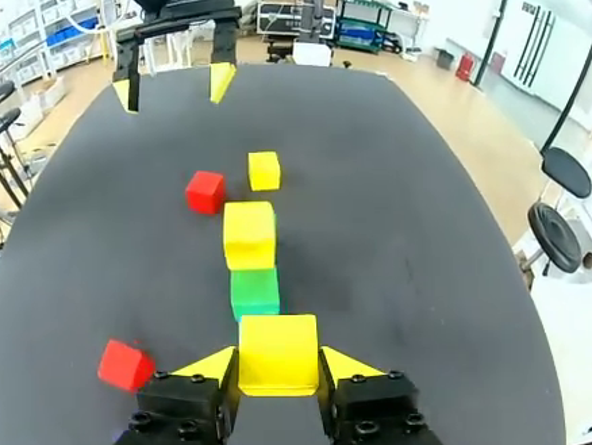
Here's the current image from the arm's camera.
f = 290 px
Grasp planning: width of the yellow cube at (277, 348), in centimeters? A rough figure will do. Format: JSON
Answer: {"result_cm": 3}
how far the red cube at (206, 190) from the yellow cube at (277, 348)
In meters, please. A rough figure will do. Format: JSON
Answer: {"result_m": 0.21}
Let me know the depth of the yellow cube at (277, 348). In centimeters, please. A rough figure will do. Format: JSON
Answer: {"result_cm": 10}
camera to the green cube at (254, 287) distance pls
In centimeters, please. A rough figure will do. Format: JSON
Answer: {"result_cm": 18}
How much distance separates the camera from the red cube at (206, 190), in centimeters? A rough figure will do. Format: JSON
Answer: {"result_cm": 27}
